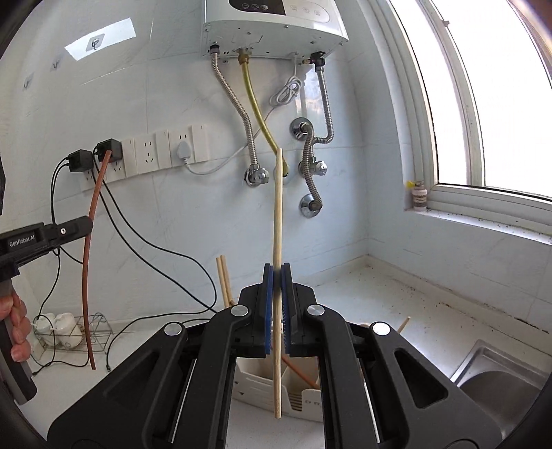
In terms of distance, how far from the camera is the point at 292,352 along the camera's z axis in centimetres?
6.8

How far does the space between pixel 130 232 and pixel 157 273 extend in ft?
0.40

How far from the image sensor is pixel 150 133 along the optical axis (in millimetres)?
399

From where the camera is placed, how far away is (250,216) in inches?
20.52

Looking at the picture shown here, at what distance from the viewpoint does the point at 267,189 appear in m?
0.52

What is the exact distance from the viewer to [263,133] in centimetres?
45.3

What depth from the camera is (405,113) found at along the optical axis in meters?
0.46

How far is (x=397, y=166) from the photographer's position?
1.636 ft

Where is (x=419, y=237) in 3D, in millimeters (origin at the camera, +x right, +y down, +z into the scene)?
(387, 50, 470)

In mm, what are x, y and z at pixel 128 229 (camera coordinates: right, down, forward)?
(-349, 28, 421)

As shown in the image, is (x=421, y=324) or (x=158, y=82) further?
(x=158, y=82)

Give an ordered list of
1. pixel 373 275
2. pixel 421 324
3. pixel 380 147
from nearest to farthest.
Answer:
pixel 421 324 → pixel 380 147 → pixel 373 275

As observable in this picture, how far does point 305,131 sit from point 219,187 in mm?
256

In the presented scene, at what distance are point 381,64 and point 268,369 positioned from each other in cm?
74.6

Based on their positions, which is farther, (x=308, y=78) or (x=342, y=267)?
(x=342, y=267)

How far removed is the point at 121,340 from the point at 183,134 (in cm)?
56.7

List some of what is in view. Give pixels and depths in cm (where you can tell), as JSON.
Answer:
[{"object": "white holder", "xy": [262, 387], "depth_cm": 21.2}, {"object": "pale chopstick", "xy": [278, 225]}]

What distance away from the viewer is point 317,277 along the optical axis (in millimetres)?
618
